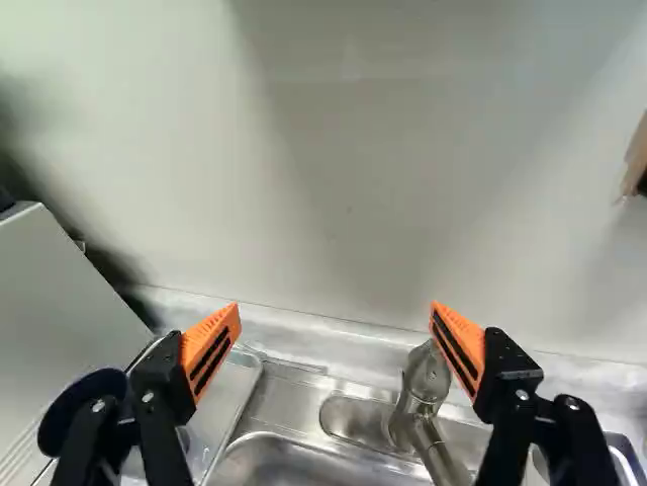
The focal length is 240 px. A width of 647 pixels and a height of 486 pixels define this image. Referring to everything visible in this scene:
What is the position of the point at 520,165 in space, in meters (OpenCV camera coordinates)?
(0.165, -0.077, 0.209)

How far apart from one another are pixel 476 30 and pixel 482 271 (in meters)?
0.229

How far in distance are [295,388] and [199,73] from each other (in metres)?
0.449

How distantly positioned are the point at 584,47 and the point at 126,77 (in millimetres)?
398

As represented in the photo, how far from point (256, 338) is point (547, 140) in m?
0.483

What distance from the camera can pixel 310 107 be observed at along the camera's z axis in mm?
221

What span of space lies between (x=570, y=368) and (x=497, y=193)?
11.40 inches

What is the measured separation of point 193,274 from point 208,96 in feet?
0.989

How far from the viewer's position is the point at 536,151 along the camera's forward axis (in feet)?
0.657

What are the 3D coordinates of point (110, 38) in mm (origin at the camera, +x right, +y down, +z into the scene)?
(-215, -207, 221)

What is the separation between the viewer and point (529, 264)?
0.869 ft

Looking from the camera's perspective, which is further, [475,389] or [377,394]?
[377,394]

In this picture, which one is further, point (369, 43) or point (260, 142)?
point (260, 142)

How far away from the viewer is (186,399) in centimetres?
11.8

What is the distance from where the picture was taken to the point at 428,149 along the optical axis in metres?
0.219

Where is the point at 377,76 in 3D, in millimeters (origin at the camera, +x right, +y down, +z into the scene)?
(37, -144, 195)

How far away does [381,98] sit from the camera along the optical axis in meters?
0.203

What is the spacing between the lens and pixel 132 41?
21.9 cm

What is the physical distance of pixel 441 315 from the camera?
0.161 m

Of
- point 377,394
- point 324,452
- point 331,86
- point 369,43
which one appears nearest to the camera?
point 369,43

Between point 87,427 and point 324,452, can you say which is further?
point 324,452

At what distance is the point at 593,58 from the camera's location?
0.157m

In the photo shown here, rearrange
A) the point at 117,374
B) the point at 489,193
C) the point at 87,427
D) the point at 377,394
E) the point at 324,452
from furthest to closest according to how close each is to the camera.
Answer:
the point at 377,394 → the point at 324,452 → the point at 117,374 → the point at 489,193 → the point at 87,427
